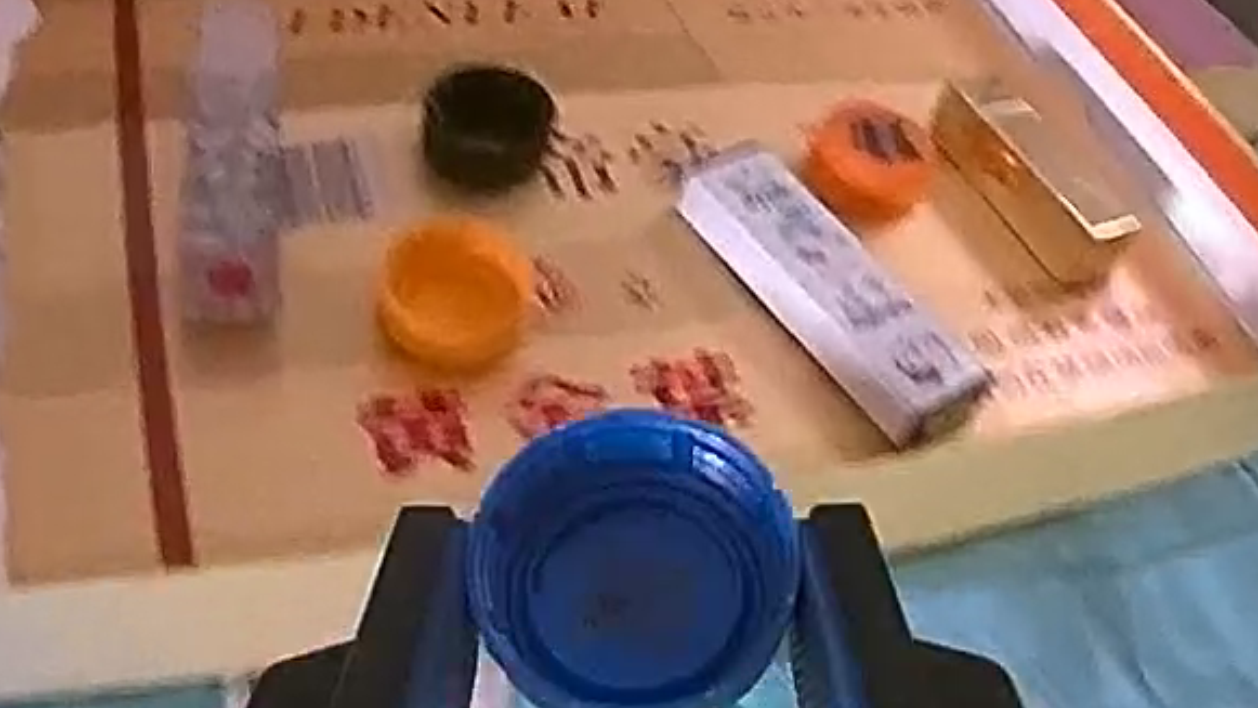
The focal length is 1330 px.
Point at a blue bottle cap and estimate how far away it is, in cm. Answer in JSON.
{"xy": [629, 574], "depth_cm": 12.0}
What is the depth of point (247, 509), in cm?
22.3
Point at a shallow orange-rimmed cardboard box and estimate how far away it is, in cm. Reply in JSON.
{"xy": [72, 618], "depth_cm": 17.2}
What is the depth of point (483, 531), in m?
0.117
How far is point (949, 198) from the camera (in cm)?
32.6
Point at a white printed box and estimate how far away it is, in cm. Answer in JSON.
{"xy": [830, 289], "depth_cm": 27.5}
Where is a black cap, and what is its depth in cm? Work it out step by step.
Pixel: (488, 120)
Opposite edges: (418, 137), (557, 137)
Size in pixels = 557 - 418 = 139 px
Real size ~ 3.1 cm
Distance from the camera = focal length * real size / size in pixels = 1330 * 3.1 / 139 = 29.7 cm
